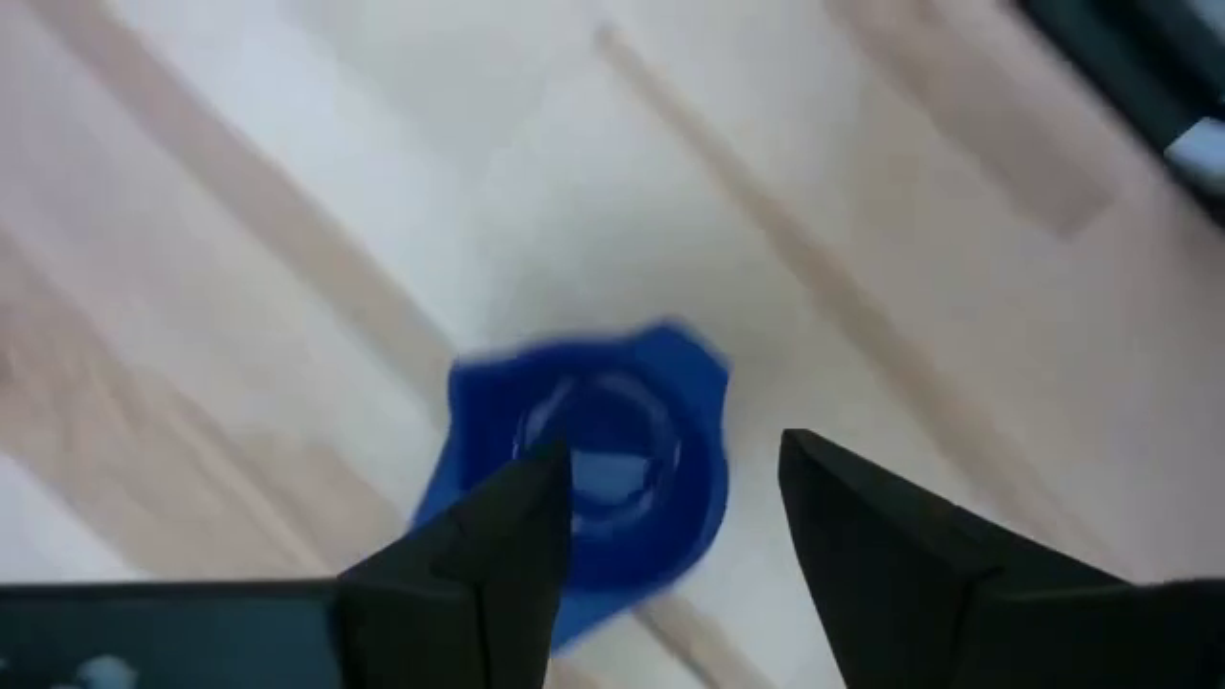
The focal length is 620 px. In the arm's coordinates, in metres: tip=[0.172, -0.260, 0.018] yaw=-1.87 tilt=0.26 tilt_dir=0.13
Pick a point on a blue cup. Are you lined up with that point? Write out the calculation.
Blue cup: pixel (619, 395)
Spot straight below the gripper: (677, 435)
Gap right in the image ≈ -0.012 m
Gap up in the image ≈ 0.008 m
Image right, in the arm's axes = (cos(yaw), sin(yaw)) = (cos(-1.87), sin(-1.87)) = (-0.295, -0.956)
Image up, in the arm's axes = (-sin(yaw), cos(yaw)) = (0.956, -0.295)
Move = gap right × image right + gap up × image up = -0.012 × (-0.295, -0.956) + 0.008 × (0.956, -0.295) = (0.011, 0.009) m
New position = tip + move = (0.172, -0.260) + (0.011, 0.009) = (0.183, -0.251) m
Distance to move = √(0.011² + 0.009²) = 0.014 m
Lined up (within 0.02 m)? 0.014 < 0.02, so yes
